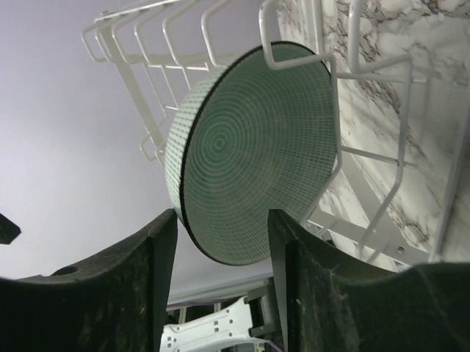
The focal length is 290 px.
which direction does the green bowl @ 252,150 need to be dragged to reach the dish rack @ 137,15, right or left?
left
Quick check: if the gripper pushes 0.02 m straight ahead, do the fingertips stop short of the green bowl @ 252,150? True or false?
true
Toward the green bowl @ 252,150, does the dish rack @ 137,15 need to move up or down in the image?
down
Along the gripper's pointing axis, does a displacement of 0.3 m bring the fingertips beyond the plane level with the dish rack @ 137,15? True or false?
true
